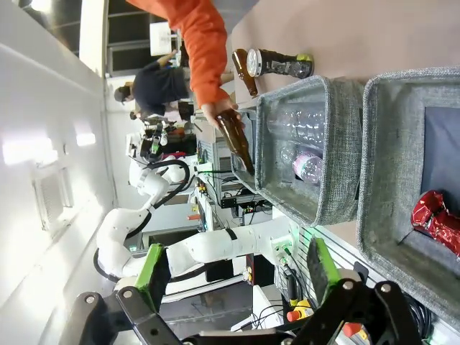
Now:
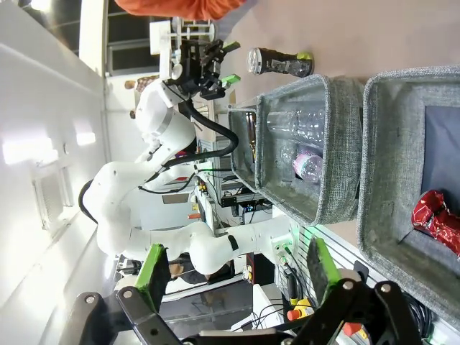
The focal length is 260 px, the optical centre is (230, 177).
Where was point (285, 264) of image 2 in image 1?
[285, 265]
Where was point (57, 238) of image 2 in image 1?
[57, 238]
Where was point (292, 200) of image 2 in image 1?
[292, 201]
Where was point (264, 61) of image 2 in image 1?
[264, 62]
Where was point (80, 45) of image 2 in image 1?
[81, 46]
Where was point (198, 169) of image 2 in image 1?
[197, 170]
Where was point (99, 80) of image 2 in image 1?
[99, 81]
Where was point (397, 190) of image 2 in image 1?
[396, 191]
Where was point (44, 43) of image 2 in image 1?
[44, 44]
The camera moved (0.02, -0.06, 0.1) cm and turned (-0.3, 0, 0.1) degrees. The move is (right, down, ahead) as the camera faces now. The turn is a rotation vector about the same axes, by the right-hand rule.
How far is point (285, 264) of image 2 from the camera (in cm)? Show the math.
In image 1: (285, 265)
Lens distortion: small
Corrected for the turn = (285, 265) rotated by (0.3, 0, -0.1) degrees = (285, 263)
Disparity in y = 263 − 264 = -1 px, too small to triangulate
Estimated depth ≈ 94.6 cm
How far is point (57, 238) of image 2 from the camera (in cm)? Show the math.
In image 1: (57, 238)
Lens distortion: too large to triangulate
Estimated depth ≈ 240.3 cm
